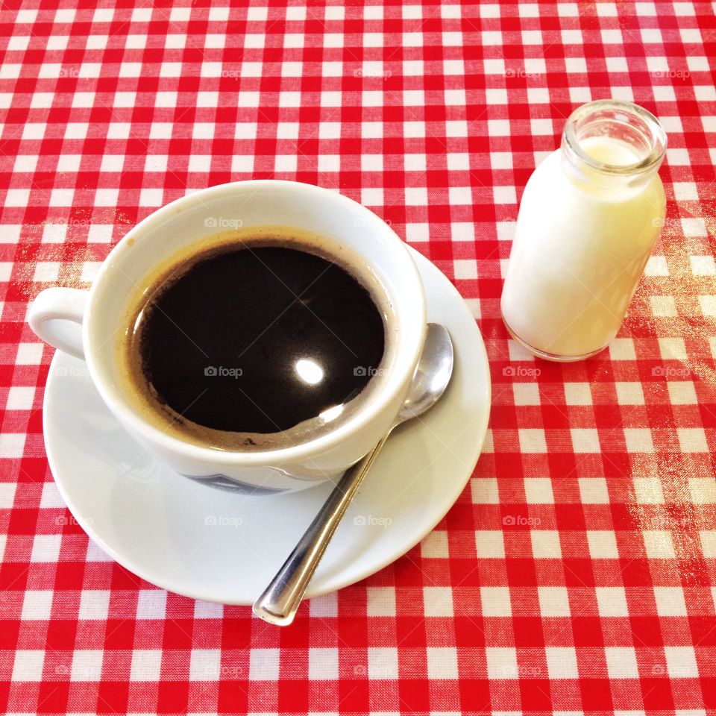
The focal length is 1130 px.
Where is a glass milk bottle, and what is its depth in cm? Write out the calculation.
Pixel: (585, 232)
Opposite edges: (544, 357), (629, 102)
Span in the image = sqrt((629 - 544)**2 + (357 - 102)**2) = 269 px
Actual span ~ 9.1 cm
Depth = focal length * actual span / span in the image = 1130 * 9.1 / 269 = 38.2 cm
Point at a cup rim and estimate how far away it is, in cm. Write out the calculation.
Pixel: (289, 450)
Opposite edges: (86, 358), (426, 322)
Span in the image = sqrt((426 - 86)**2 + (358 - 322)**2) = 342 px
Actual span ~ 10.4 cm
Depth = focal length * actual span / span in the image = 1130 * 10.4 / 342 = 34.4 cm
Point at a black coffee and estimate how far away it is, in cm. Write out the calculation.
Pixel: (259, 338)
Opposite edges: (138, 347), (384, 329)
Span in the image = sqrt((384 - 138)**2 + (347 - 329)**2) = 247 px
Actual span ~ 8.5 cm
Depth = focal length * actual span / span in the image = 1130 * 8.5 / 247 = 38.9 cm
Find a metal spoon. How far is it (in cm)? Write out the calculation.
Pixel: (347, 486)
Opposite edges: (265, 618), (448, 334)
Span in the image = sqrt((448 - 265)**2 + (618 - 334)**2) = 338 px
Actual span ~ 11.1 cm
Depth = focal length * actual span / span in the image = 1130 * 11.1 / 338 = 37.1 cm
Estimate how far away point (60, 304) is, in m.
0.352
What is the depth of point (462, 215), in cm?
45.6
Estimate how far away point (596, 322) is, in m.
0.405
